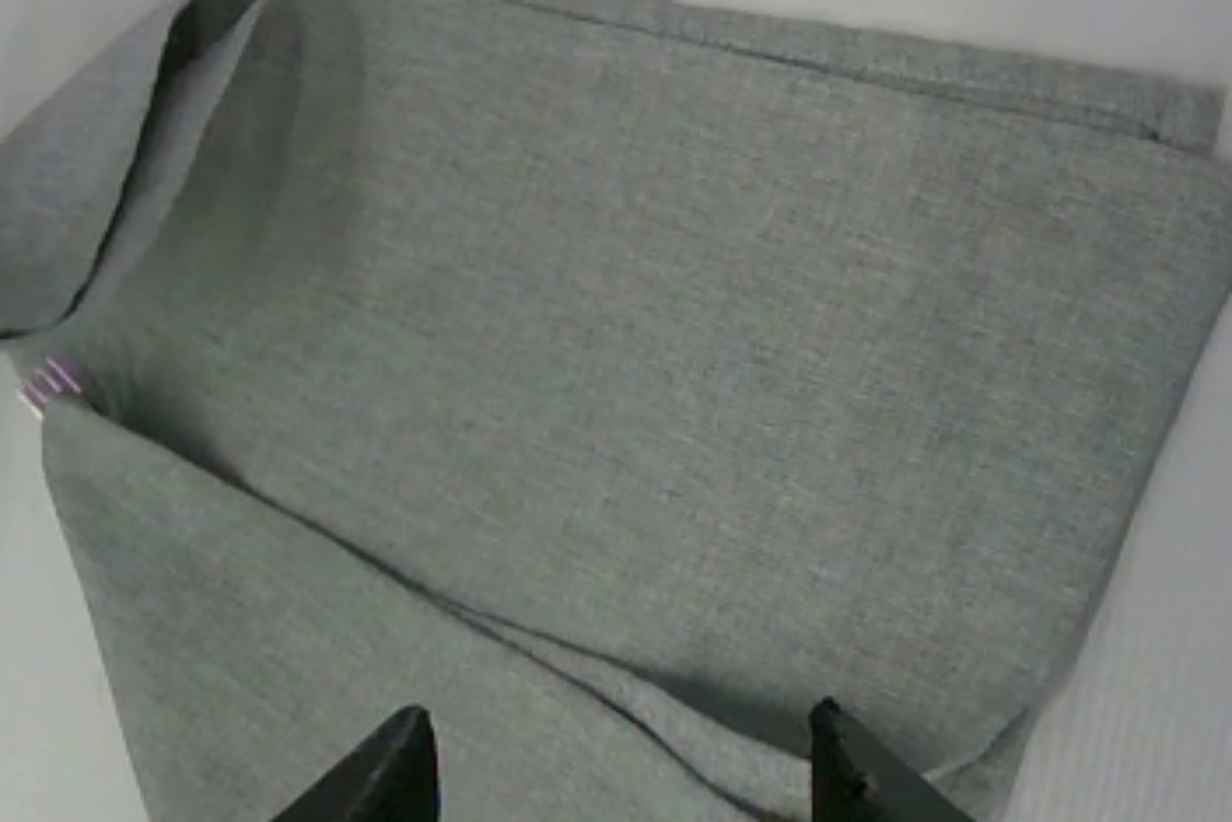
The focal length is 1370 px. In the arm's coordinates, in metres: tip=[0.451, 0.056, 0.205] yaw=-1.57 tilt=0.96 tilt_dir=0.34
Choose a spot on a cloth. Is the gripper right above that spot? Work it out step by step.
Cloth: at (600, 376)
Where the gripper would land: (974, 636)
Offset right in the picture ≈ -0.098 m
Offset up in the picture ≈ 0.066 m
Picture right, in the arm's axes = (cos(yaw), sin(yaw)) = (cos(-1.57), sin(-1.57)) = (0.001, -1.000)
Picture up, in the arm's axes = (-sin(yaw), cos(yaw)) = (1.000, 0.001)
Move = offset right × picture right + offset up × picture up = -0.098 × (0.001, -1.000) + 0.066 × (1.000, 0.001) = (0.066, 0.098) m
New position = tip + move = (0.451, 0.056) + (0.066, 0.098) = (0.517, 0.154) m
Distance to move = √(0.066² + 0.098²) = 0.118 m
Lined up (within 0.02 m)? 0.118 ≥ 0.02, so no
